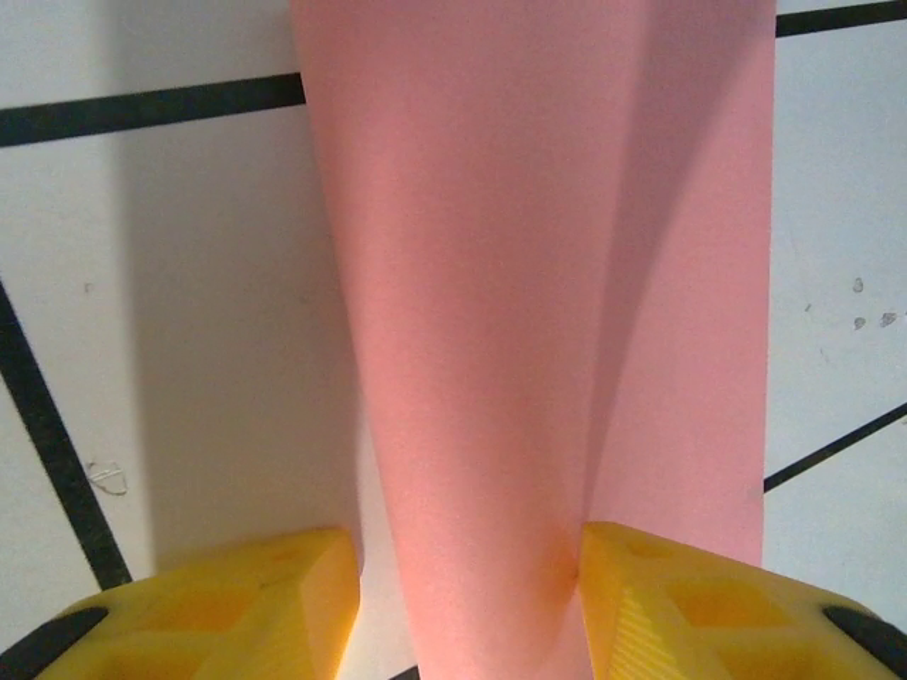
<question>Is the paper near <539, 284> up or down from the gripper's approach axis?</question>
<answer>The gripper should go up.</answer>
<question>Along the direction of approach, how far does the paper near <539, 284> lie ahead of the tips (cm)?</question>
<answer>It's 2.0 cm.</answer>
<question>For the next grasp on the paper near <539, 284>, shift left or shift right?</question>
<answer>Right, I think.</answer>
